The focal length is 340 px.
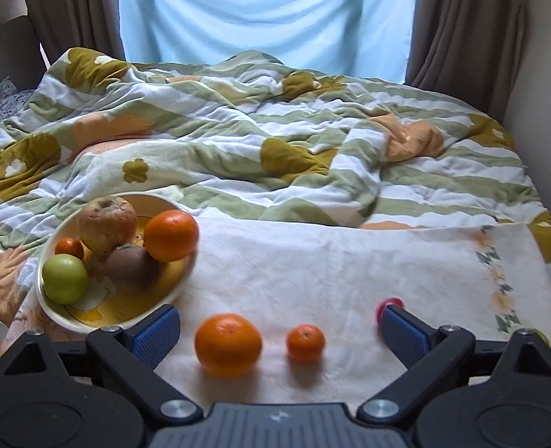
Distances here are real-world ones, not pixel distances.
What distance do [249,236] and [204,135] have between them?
1.759 feet

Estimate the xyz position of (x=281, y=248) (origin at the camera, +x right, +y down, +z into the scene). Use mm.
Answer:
(7, 28, 390)

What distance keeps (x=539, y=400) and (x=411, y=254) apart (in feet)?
1.18

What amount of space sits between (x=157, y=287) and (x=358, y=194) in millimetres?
455

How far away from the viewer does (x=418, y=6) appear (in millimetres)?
1050

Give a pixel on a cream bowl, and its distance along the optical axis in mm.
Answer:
(57,309), 298 mm

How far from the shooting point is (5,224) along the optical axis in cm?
65.7

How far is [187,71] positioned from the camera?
1.23 meters

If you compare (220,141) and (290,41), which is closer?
(220,141)

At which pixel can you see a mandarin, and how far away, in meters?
(305, 342), 0.283 meters

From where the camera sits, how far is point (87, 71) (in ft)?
2.95

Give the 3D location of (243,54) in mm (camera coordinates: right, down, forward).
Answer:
(-124, -653, 1216)

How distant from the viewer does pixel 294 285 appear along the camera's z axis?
354 mm

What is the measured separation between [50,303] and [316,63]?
140.7 centimetres

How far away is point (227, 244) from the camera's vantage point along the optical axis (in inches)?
15.47

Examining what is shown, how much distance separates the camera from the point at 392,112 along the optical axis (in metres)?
0.93

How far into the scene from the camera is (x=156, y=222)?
1.044 feet

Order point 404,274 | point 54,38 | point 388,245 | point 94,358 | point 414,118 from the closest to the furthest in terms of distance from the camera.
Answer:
1. point 94,358
2. point 404,274
3. point 388,245
4. point 414,118
5. point 54,38

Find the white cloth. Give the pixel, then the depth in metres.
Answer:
[343,262], 0.376 metres

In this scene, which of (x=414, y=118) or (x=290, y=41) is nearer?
(x=414, y=118)
